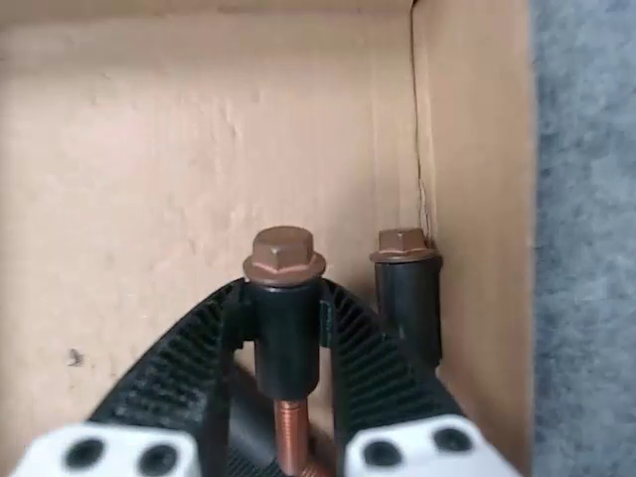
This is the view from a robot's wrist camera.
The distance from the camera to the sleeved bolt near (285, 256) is 0.118 m.
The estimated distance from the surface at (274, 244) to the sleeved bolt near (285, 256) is 0.004 m.
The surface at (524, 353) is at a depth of 0.119 m.
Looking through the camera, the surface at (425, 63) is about 0.153 m away.
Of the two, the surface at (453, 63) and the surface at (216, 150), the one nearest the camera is the surface at (453, 63).
